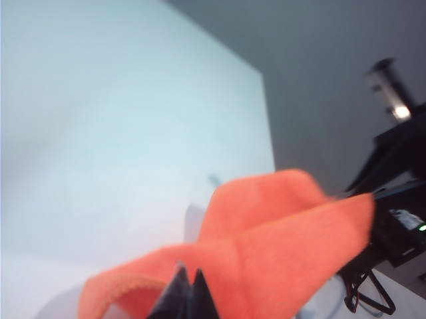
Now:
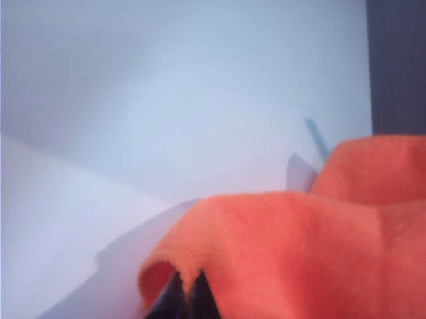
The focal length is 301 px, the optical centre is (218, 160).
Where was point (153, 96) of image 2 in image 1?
[51, 180]
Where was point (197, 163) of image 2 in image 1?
[96, 227]
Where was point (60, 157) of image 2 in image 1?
out of view
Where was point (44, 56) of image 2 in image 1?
out of view
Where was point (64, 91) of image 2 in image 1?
out of view
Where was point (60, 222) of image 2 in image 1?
out of view
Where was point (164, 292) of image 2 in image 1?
on the gripper
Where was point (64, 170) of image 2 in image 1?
out of view
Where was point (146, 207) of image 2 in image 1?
[45, 272]
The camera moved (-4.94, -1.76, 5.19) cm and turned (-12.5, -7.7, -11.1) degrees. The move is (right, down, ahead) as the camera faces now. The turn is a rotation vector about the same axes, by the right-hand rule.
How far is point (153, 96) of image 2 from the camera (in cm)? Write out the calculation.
Match in image 1: (51, 180)
Lens distortion: small
Without the rotation = (51, 180) rotated by (12.5, 7.7, 11.1) degrees = (103, 87)
Disparity in x = 103 − 153 = -50 px
Pixels from centre = 103 − 218 = -115 px
Depth = (focal length × move right − pixels from centre × move ahead) / disparity = (301 × (-4.94) − (-115) × 5.19) / (-50) = (-1486.94 − (-596.85)) / (-50) = -890.09 / (-50) = 17.8 cm
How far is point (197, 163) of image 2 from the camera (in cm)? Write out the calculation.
Match in image 1: (96, 227)
Lens distortion: small
Without the rotation = (96, 227) rotated by (12.5, 7.7, 11.1) degrees = (139, 140)
Disparity in x = 139 − 197 = -58 px
Pixels from centre = 139 − 218 = -79 px
Depth = (focal length × move right − pixels from centre × move ahead) / disparity = (301 × (-4.94) − (-79) × 5.19) / (-58) = (-1486.94 − (-410.01)) / (-58) = -1076.93 / (-58) = 18.6 cm
